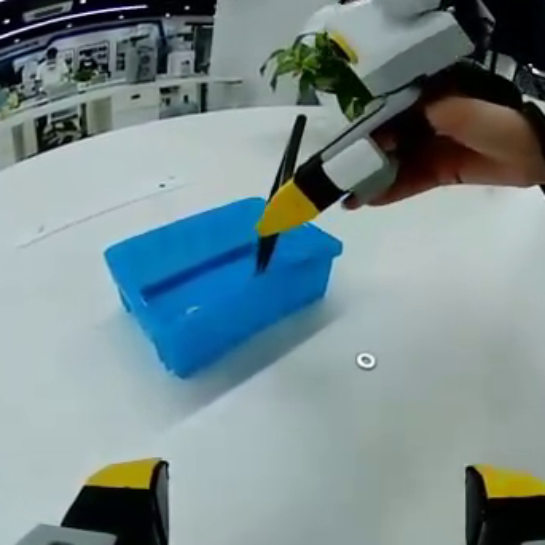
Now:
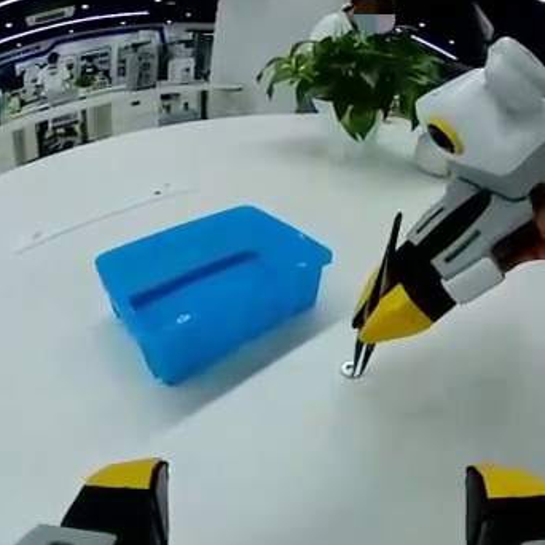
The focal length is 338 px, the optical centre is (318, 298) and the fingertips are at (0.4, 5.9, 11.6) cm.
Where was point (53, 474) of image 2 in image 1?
[59, 472]
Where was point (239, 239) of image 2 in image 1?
[249, 231]
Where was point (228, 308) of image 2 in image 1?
[239, 299]
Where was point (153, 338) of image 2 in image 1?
[165, 331]
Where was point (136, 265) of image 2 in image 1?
[146, 256]
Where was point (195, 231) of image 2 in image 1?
[204, 223]
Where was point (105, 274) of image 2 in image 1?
[115, 266]
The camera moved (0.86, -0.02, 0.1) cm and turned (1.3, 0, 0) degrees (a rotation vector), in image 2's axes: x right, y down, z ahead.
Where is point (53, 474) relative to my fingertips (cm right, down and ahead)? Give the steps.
Match in image 1: (59, 472)
Lens distortion: too large to triangulate
Depth by eye ≈ 14.5 cm
Right of the camera ≈ -17.1 cm
Down from the camera ≈ 11.4 cm
From the fingertips = (right, down, depth) - fingertips = (-17.1, 11.4, 14.5) - (0.4, 5.9, 11.6) = (-17.5, 5.5, 2.9) cm
Between the fingers? no
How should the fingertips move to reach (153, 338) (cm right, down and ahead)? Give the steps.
Match in image 1: (165, 331)
Lens distortion: too large to triangulate
Depth by eye ≈ 18.4 cm
Right of the camera ≈ -9.9 cm
Down from the camera ≈ 2.4 cm
From the fingertips = (right, down, depth) - fingertips = (-9.9, 2.4, 18.4) - (0.4, 5.9, 11.6) = (-10.3, -3.5, 6.8) cm
Between the fingers? no
